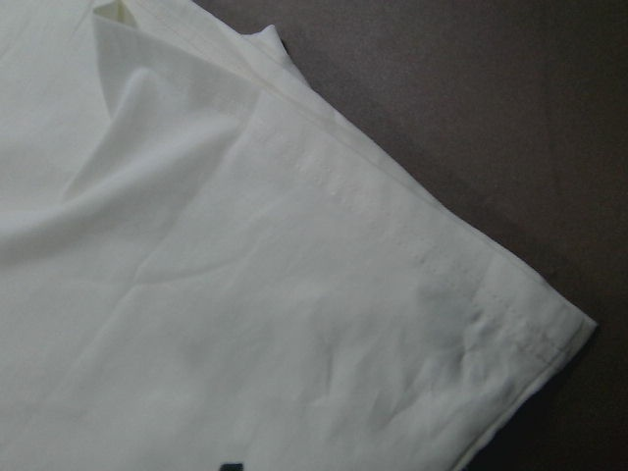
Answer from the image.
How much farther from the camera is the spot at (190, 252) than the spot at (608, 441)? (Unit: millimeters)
71 millimetres
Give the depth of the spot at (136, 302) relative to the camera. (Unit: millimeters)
221 millimetres
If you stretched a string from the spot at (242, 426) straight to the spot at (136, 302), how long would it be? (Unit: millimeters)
81 millimetres
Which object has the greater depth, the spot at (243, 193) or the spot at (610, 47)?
the spot at (243, 193)
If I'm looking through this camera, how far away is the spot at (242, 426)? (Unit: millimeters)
187 millimetres
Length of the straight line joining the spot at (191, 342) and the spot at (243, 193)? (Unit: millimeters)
72 millimetres
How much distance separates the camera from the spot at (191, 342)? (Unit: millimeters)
205 millimetres
